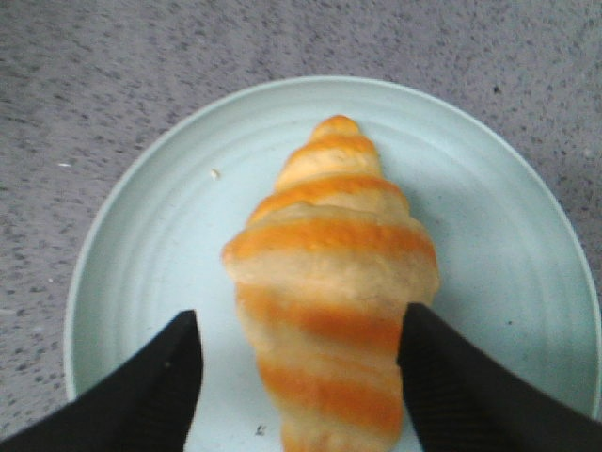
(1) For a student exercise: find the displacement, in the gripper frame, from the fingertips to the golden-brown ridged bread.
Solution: Right 8 millimeters / up 2 millimeters / forward 42 millimeters
